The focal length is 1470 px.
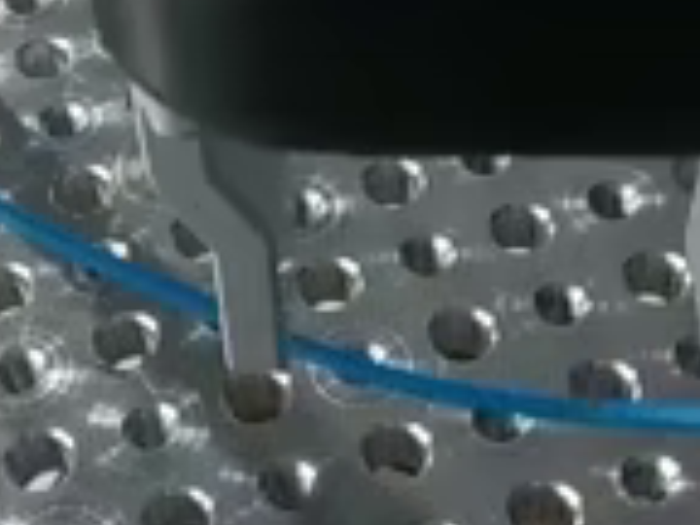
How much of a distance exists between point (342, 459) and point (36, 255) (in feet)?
0.18

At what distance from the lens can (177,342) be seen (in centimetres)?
19.7

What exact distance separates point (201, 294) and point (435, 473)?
0.135 feet

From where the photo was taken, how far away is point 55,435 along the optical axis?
19.0 centimetres

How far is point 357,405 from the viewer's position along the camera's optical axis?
0.622ft

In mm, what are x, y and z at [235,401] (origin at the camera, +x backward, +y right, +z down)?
(-194, -15, 18)

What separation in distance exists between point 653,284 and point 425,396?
38mm

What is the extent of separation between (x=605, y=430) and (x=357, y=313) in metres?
0.04

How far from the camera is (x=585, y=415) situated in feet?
0.61

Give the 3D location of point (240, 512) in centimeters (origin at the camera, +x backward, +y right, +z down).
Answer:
(-18.1, -1.3, 3.1)

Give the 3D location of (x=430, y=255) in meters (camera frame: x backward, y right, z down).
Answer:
(-0.205, 0.011, -0.001)

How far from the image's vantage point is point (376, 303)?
0.20 meters

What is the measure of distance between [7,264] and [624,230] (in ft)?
0.28

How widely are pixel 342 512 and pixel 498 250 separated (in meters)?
0.04

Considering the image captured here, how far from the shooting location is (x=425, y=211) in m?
0.21

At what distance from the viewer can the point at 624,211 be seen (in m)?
0.21

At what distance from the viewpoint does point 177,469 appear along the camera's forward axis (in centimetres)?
18.5

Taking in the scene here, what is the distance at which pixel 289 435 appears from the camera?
0.615 feet
